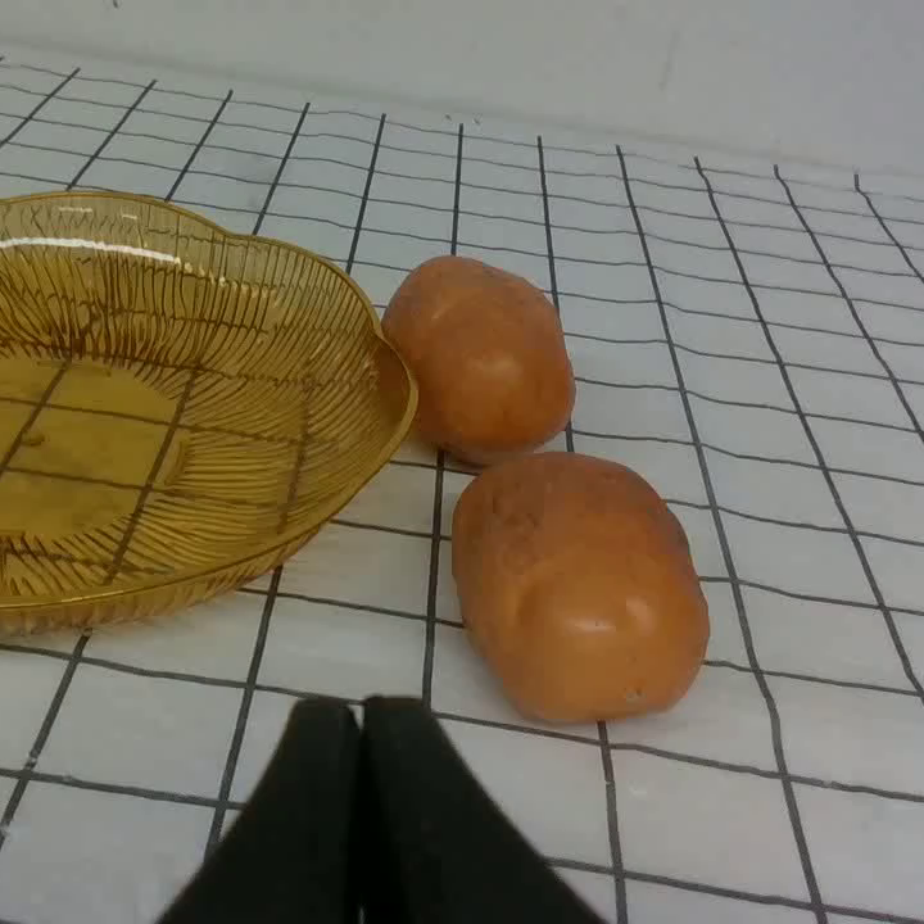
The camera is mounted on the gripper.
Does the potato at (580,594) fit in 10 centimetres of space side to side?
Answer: yes
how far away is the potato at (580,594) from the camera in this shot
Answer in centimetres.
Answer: 29.5
